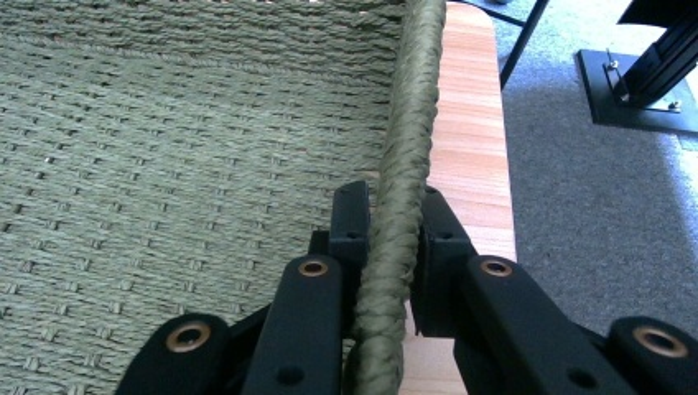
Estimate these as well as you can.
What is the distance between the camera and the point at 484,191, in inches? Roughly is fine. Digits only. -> 8
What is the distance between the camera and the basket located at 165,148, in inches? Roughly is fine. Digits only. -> 8
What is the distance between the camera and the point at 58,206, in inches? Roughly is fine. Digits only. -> 7
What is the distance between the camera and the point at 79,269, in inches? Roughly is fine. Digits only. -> 7
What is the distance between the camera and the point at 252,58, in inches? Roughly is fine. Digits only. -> 9
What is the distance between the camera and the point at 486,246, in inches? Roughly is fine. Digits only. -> 7
